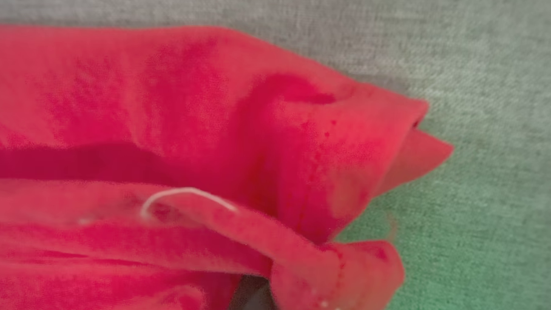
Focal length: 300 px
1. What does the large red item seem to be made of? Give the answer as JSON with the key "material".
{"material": "fabric"}
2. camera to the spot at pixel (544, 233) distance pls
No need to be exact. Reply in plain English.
Somewhere near 7 centimeters.
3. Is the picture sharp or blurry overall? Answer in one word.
Blurry
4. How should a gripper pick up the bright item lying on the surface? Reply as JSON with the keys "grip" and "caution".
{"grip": "pinch a fold or a raised edge gently", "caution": "avoid snagging the loose thread"}
